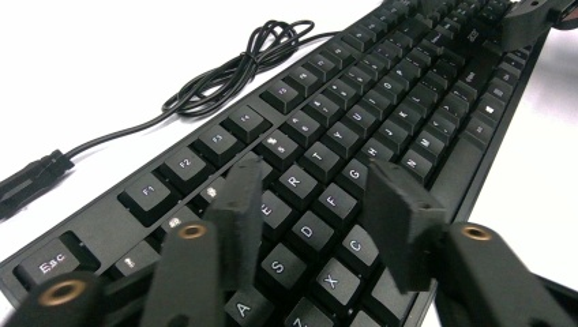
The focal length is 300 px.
At what distance from the camera does the spot at (548, 273) appear? Give it in cm. Answer: 14.6
In the actual world, the spot at (480, 164) is how far from the spot at (42, 256)? Give it in cm. Answer: 20.4
Need depth of the spot at (545, 225) from the camera. Give it in cm. Answer: 16.3
Is the spot at (42, 256) farther from the camera than the spot at (105, 37), or is it the other way around? Answer: spot at (105, 37)
From the camera's point of view, is the spot at (480, 164) more than 10 cm away? Yes or no? Answer: yes
Along the viewing direction, how far away is the spot at (359, 247)? Give it in cm. Answer: 12.0
distance camera the spot at (71, 78)
Give it in cm. Answer: 17.4
